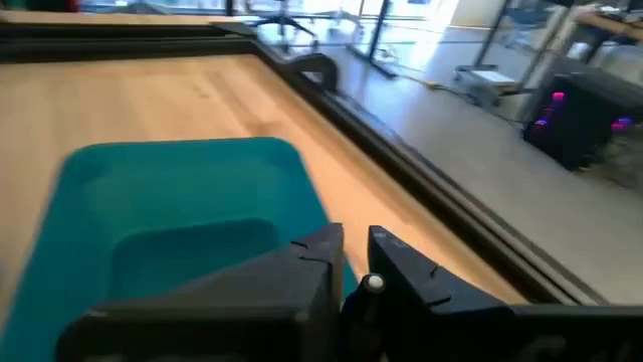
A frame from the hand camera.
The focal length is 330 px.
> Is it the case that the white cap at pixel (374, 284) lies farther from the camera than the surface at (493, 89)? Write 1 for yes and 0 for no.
0
